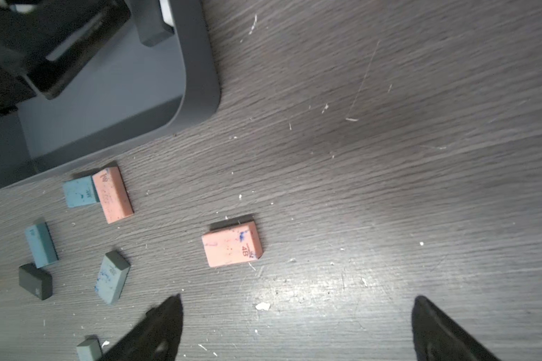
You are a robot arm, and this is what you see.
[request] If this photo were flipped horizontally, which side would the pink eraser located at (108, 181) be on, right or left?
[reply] Right
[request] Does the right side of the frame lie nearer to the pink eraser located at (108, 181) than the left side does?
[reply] No
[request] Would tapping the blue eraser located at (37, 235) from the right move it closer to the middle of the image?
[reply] No
